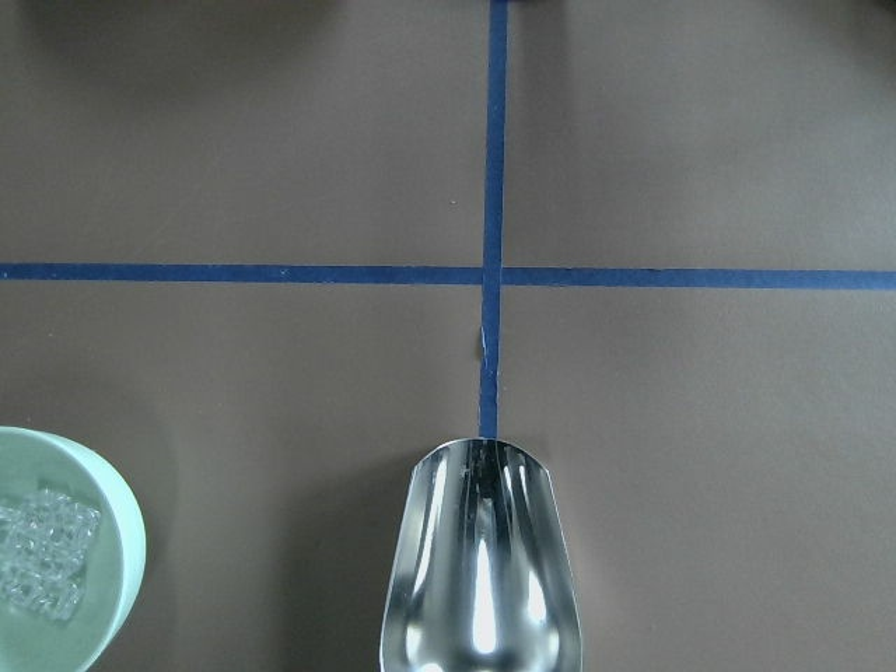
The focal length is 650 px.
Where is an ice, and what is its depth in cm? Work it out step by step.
Pixel: (48, 532)
Edge pixels: (29, 609), (55, 491)
Span in pixels = sqrt((55 - 29)^2 + (609 - 491)^2) = 121 px
Physical span ≈ 6.7 cm
Distance = focal length * physical span / span in pixels = 650 * 6.7 / 121 = 36.0 cm
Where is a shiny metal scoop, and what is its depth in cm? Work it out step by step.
Pixel: (480, 601)
Edge pixels: (396, 555), (566, 555)
Span in pixels = 566 - 396 = 170 px
Physical span ≈ 8.8 cm
Distance = focal length * physical span / span in pixels = 650 * 8.8 / 170 = 33.6 cm
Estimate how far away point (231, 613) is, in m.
0.365
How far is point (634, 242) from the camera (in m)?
0.355
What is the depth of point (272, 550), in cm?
36.4
